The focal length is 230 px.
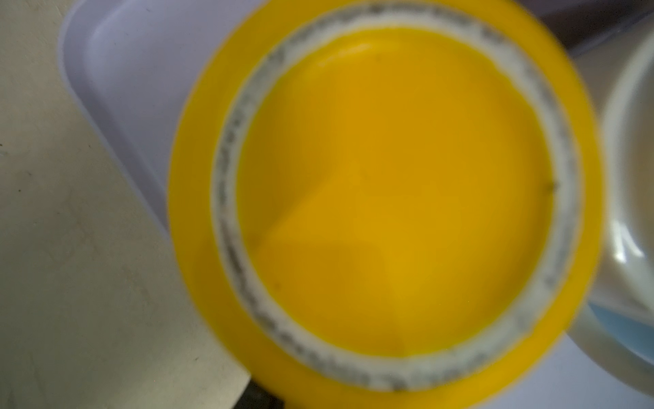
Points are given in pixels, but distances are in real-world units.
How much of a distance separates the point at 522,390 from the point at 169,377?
0.670 ft

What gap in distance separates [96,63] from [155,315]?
0.147 m

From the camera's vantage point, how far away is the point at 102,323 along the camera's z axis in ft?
0.469

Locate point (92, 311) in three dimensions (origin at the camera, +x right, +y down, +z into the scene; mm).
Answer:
(-138, 67, 143)

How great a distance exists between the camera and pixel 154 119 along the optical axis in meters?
0.136

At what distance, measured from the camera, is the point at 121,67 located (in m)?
0.137

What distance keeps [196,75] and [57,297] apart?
6.20 inches

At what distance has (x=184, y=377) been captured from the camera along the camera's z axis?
5.51 inches

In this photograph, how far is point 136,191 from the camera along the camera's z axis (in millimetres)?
128

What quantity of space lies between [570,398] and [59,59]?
1.152 feet

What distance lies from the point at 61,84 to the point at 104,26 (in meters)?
0.045

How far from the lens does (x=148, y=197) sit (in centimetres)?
12.9

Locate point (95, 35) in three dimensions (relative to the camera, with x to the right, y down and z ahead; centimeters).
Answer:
(-13.0, -9.0, 13.6)

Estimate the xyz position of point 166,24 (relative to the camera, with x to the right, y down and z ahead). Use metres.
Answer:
(-0.087, -0.096, 0.135)

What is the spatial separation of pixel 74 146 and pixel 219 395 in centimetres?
17.0

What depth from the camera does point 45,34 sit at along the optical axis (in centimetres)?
14.3

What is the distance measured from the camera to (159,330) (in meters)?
0.141

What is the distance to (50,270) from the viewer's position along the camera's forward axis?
14.4cm
